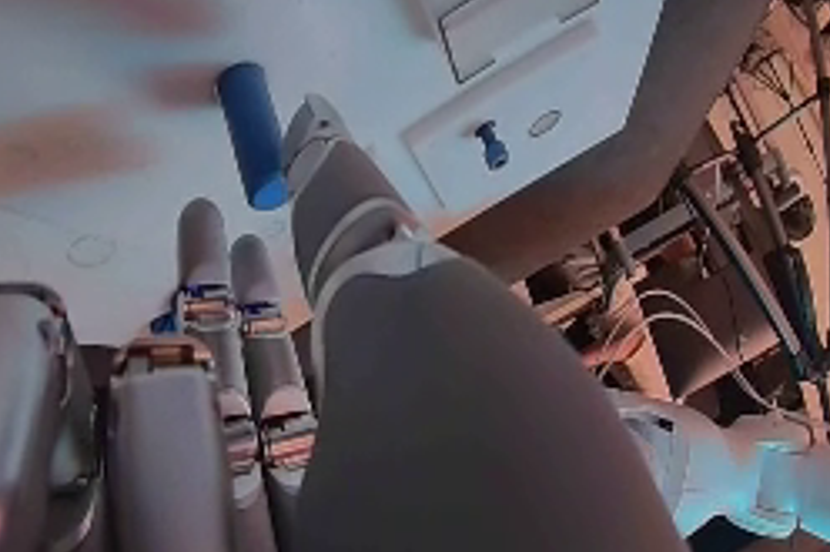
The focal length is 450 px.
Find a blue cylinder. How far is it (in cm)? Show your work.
Location: (242, 92)
Edges: (236, 64), (275, 209)
Apparent size = sqrt((275 - 236)^2 + (209 - 64)^2) = 150 px
Actual size: about 4.5 cm
Depth = focal length * actual size / apparent size = 450 * 4.5 / 150 = 13.5 cm
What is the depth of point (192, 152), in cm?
16.9
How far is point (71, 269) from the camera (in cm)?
19.4
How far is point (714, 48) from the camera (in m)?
0.25
